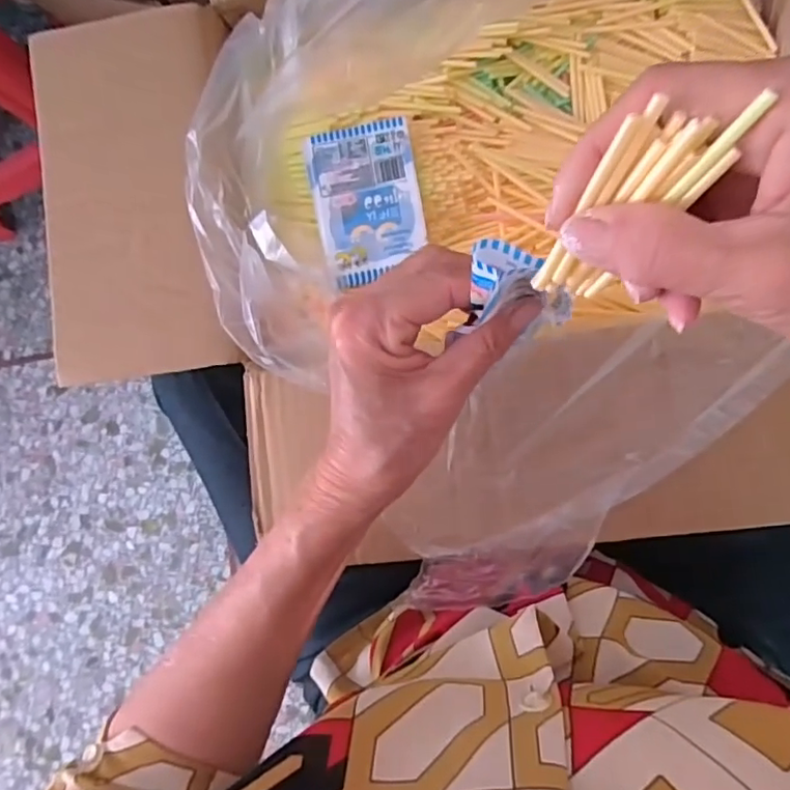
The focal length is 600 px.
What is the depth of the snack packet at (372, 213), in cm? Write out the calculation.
Endpoints: (343, 127), (375, 280)
Physical span ≈ 10.7 cm
Span in the image = √((375 − 343)² + (280 − 127)²) = 156 px
Depth = focal length × physical span / span in the image = 600 × 10.7 / 156 = 41.2 cm
